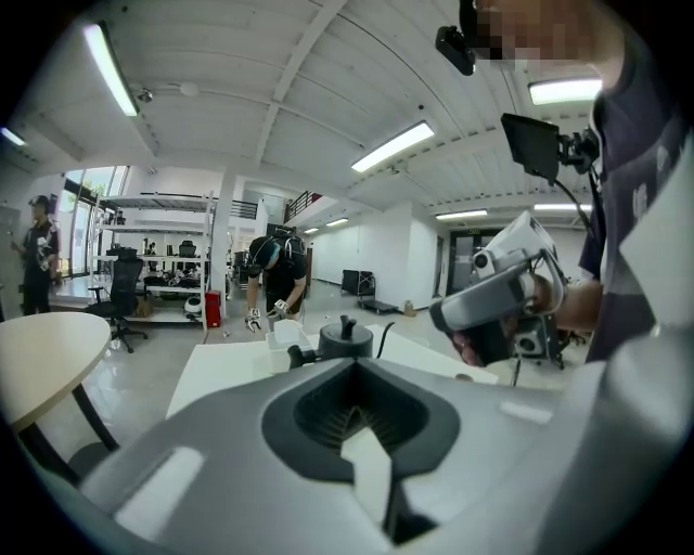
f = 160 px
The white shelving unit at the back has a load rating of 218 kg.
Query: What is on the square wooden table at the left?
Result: The table at the left is round, not square, and its visible top looks empty.
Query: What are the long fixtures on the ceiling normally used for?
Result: Lighting the room
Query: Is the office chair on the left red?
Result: No, the office chair is black.
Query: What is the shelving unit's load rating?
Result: 218 kg
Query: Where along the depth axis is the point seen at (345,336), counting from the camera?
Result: The point seen at (345,336) sits about 28 centimeters away.
